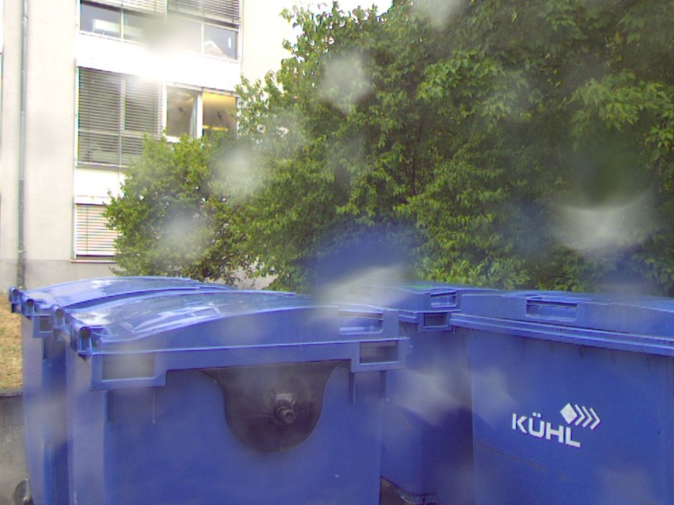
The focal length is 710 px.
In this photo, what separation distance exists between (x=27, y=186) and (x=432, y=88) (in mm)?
12217

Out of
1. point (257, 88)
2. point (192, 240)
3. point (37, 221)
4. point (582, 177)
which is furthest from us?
point (37, 221)

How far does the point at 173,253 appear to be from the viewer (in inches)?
502

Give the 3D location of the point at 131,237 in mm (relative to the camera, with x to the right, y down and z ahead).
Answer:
(-3844, -278, 13128)

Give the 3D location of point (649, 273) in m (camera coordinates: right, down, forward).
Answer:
(2.97, 0.19, 6.88)

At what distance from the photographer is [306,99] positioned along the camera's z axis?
25.9 feet

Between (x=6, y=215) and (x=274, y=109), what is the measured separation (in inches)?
385

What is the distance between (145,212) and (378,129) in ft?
23.0

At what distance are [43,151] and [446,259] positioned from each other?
477 inches

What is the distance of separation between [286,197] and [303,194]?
109 centimetres

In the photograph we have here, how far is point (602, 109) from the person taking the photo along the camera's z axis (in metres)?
5.65

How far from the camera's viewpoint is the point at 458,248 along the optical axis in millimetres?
7227

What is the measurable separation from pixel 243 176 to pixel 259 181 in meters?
0.47

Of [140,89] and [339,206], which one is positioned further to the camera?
[140,89]

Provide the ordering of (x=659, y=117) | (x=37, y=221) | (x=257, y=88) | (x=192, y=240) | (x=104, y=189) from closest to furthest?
(x=659, y=117), (x=257, y=88), (x=192, y=240), (x=104, y=189), (x=37, y=221)

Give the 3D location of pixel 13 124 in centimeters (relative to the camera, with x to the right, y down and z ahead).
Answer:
(-725, -275, 1559)

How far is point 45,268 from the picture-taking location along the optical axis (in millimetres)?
15976

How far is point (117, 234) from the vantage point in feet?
44.3

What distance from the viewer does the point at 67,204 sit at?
16287 millimetres

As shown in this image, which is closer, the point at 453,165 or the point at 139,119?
the point at 453,165

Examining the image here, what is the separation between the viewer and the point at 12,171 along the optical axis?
15.6 meters

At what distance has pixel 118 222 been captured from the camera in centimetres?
1327

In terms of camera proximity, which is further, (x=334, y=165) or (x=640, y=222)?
(x=334, y=165)
